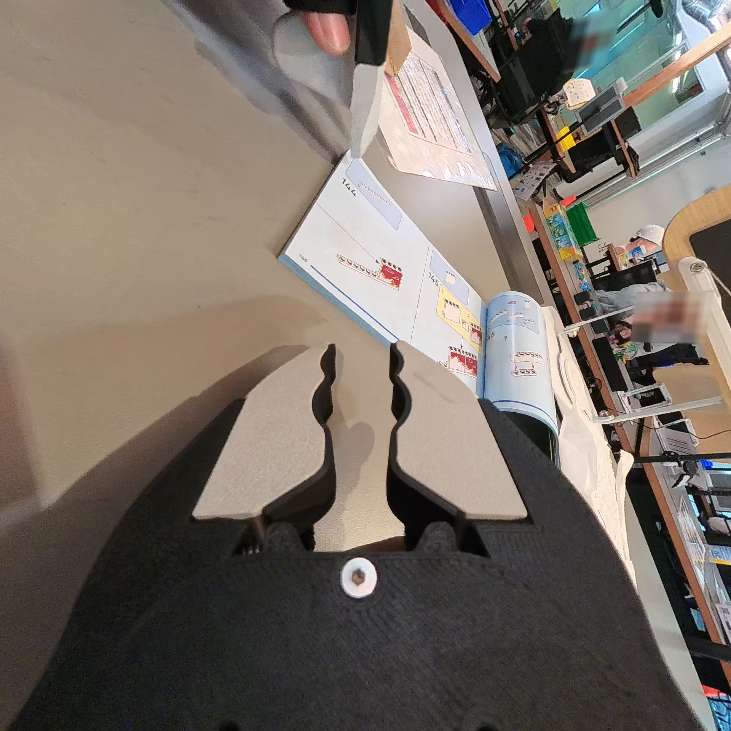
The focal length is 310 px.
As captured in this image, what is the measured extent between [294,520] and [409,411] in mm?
41

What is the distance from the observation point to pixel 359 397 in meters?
0.17

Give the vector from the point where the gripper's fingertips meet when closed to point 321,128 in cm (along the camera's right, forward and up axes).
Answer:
(-3.0, 7.1, 15.8)

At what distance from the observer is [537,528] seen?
0.06 m

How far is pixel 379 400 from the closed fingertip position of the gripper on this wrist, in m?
0.05

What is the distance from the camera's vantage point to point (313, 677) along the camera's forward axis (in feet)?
0.13

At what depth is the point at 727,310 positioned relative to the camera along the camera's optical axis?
35.6cm

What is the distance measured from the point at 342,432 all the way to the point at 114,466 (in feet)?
0.30

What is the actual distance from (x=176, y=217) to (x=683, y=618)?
238.8 cm

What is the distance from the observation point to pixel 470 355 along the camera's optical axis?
258 mm

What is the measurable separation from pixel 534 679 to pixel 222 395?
0.386 feet

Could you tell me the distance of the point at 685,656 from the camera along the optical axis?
46.1cm

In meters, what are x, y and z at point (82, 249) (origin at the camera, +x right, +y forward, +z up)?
(-0.097, 0.105, 0.040)

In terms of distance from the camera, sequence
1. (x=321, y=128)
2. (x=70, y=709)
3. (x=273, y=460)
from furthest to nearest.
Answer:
(x=321, y=128)
(x=273, y=460)
(x=70, y=709)

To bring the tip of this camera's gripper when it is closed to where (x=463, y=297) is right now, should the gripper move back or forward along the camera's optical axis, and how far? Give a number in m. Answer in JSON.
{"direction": "forward", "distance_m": 0.137}

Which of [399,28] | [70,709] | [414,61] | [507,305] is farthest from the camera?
[414,61]

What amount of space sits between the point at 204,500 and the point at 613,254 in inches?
159.87

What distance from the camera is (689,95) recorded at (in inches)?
187.01

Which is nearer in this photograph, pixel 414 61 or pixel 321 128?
pixel 321 128

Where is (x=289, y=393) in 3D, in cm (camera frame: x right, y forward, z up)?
(-2.4, 9.7, -0.9)

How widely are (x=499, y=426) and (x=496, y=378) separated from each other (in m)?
0.17

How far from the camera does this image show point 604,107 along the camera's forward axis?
2.70 meters

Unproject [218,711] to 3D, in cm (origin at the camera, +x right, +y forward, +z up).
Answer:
(-1.8, 3.8, -4.3)

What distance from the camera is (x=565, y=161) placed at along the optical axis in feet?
11.21

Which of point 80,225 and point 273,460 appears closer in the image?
point 273,460

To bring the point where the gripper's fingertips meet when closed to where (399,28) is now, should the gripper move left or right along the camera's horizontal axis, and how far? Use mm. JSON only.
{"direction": "right", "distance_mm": 37}
